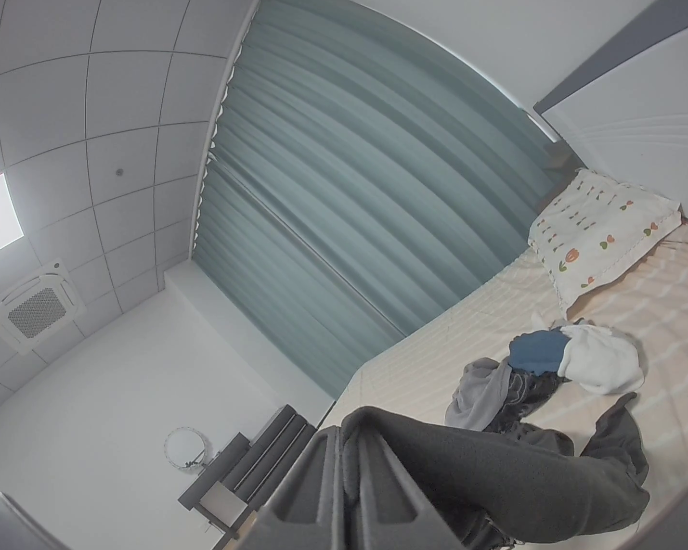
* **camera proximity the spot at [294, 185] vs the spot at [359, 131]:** the spot at [359, 131]
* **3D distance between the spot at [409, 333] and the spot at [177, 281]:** 2.99 metres
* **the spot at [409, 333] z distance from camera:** 2.06 metres
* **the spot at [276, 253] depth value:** 2.41 metres
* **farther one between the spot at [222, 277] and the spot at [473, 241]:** the spot at [222, 277]
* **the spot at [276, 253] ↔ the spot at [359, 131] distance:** 1.37 metres
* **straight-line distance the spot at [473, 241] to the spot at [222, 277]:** 2.91 metres
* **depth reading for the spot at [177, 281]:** 2.99 metres
